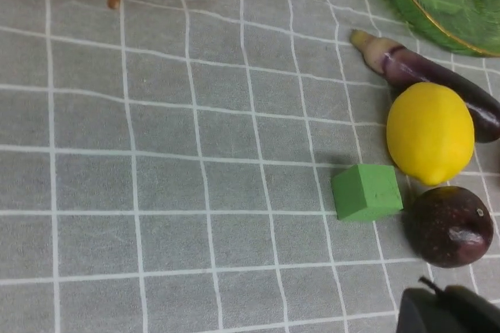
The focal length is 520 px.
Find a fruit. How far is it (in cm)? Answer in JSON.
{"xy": [429, 131], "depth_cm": 40.6}
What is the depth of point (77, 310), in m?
0.293
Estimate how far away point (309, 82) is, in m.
0.433
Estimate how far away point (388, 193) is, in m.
0.389
